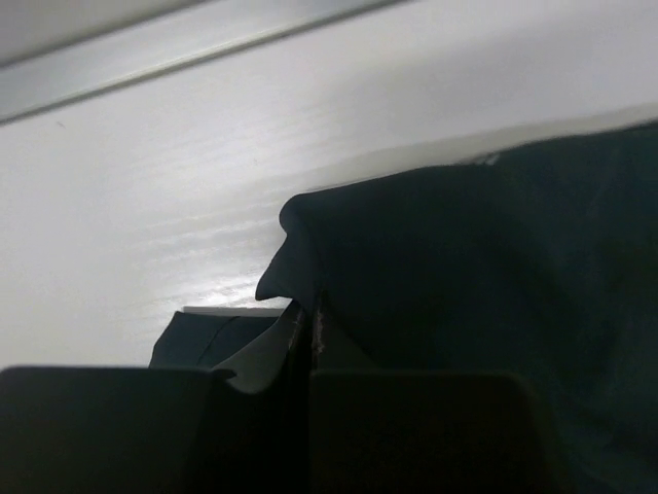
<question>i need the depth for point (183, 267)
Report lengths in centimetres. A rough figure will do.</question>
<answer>approximately 16 centimetres</answer>
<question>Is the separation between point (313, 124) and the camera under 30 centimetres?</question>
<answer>yes</answer>
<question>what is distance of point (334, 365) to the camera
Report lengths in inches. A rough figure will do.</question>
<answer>approximately 3 inches</answer>
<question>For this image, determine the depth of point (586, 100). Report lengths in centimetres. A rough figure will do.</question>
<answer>approximately 15 centimetres</answer>
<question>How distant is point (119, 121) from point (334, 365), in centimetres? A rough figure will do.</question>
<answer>approximately 14 centimetres</answer>
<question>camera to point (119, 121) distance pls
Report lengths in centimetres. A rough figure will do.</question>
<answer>approximately 16 centimetres</answer>
